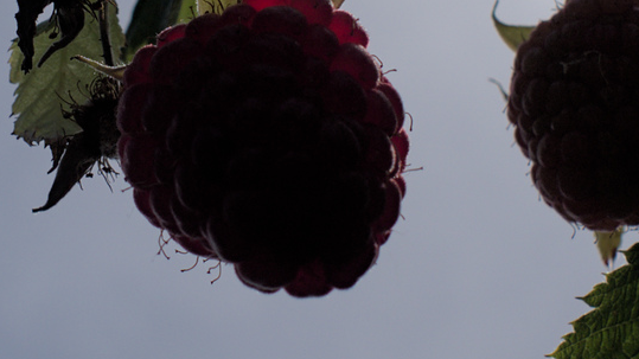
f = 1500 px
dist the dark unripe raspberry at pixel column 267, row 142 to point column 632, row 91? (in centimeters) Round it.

3

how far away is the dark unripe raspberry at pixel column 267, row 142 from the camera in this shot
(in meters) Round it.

0.10

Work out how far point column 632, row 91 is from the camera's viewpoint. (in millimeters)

112

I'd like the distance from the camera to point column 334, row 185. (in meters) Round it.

0.10

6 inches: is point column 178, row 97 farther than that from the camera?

no

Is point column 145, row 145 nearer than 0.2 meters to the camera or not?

yes

